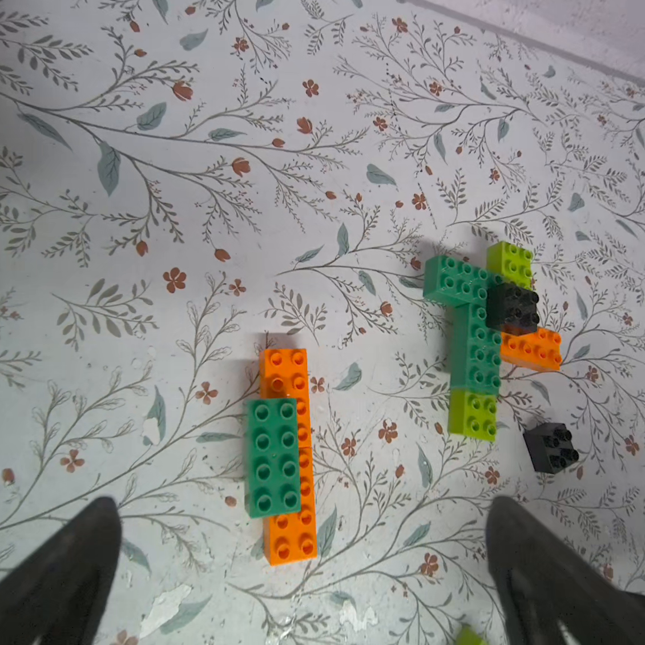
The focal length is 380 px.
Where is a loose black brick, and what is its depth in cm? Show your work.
Location: (550, 447)
Endpoints: (529, 456), (571, 440)
Apparent size = √((571 − 529)² + (456 − 440)²) = 45 px
Actual size ≈ 4.1 cm
Depth = focal length × actual size ÷ apparent size = 380 × 4.1 ÷ 45 = 34.6 cm
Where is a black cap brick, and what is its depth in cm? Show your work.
Location: (512, 307)
Endpoints: (513, 283), (513, 334)
Apparent size = 334 − 283 = 51 px
Actual size ≈ 3.9 cm
Depth = focal length × actual size ÷ apparent size = 380 × 3.9 ÷ 51 = 29.1 cm
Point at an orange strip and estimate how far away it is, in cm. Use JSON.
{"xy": [291, 538], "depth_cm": 24.7}
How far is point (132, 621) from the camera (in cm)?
22.7
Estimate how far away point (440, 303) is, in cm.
34.7
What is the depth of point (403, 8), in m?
0.426
